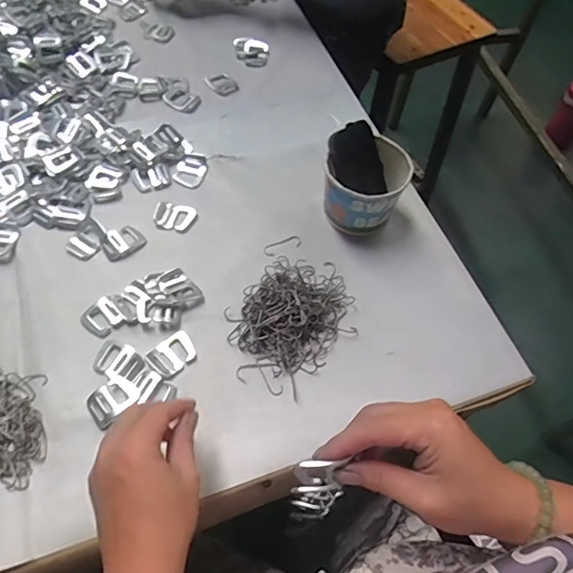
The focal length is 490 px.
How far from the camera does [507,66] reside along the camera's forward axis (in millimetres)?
1756

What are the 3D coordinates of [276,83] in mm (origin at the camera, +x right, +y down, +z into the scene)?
(-14, -291, 697)

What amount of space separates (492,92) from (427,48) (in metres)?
0.721

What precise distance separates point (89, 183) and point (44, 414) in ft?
0.900

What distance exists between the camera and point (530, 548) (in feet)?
0.817

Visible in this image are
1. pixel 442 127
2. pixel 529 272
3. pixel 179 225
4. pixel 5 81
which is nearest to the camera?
pixel 179 225

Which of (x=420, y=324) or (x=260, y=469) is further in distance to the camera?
(x=420, y=324)

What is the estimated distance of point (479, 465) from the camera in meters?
0.290

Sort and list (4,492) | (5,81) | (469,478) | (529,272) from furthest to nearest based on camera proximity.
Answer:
1. (529,272)
2. (5,81)
3. (4,492)
4. (469,478)

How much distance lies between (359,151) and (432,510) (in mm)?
378

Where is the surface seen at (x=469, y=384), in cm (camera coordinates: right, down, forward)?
(17.9, 9.6, 47.6)

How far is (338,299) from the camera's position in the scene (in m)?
0.512

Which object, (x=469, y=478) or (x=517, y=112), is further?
(x=517, y=112)

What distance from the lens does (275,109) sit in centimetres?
66.8

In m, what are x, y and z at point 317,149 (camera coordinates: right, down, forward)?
(0.040, -0.178, 0.631)

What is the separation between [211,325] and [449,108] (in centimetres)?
108.9

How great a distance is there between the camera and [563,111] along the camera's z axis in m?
1.821

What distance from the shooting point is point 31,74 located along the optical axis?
0.639 metres

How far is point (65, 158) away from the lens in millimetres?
580

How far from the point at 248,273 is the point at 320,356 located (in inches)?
4.68

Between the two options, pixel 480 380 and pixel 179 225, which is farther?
pixel 179 225

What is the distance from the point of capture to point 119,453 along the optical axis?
0.310m

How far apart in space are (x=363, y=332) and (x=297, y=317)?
0.072m
